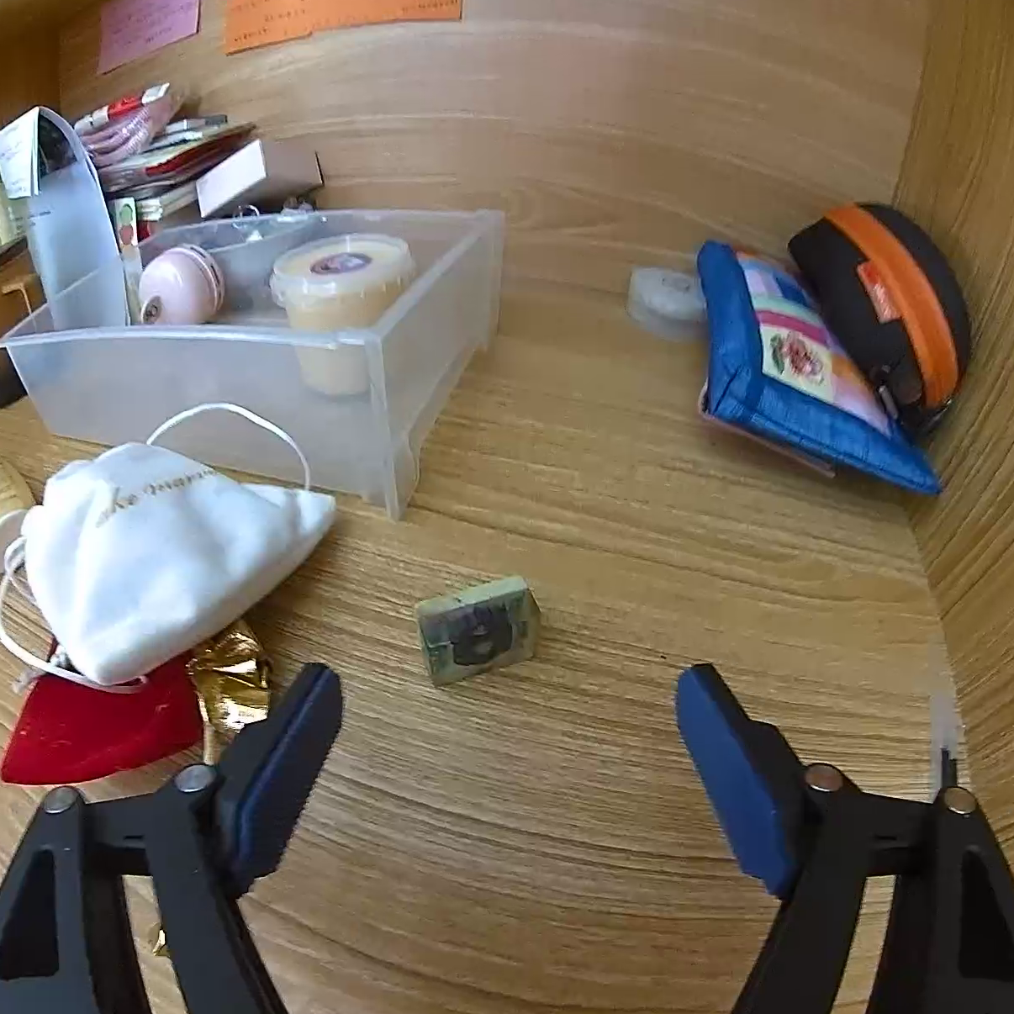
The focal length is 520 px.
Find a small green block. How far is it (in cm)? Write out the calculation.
Position in the image: (479, 629)
Edges: (420, 647), (540, 611)
Size in pixels = sqrt((540 - 420)^2 + (647 - 611)^2) = 125 px
Actual size ≈ 3.7 cm
Depth = focal length * actual size / size in pixels = 520 * 3.7 / 125 = 15.4 cm
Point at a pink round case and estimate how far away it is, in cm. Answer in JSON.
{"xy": [181, 284], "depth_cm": 25.3}
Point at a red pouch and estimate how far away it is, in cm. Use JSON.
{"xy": [97, 730], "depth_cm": 10.1}
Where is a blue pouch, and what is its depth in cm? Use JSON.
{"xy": [794, 377], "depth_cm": 18.7}
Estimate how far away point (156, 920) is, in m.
0.09
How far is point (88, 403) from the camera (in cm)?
19.0
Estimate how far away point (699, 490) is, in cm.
22.0
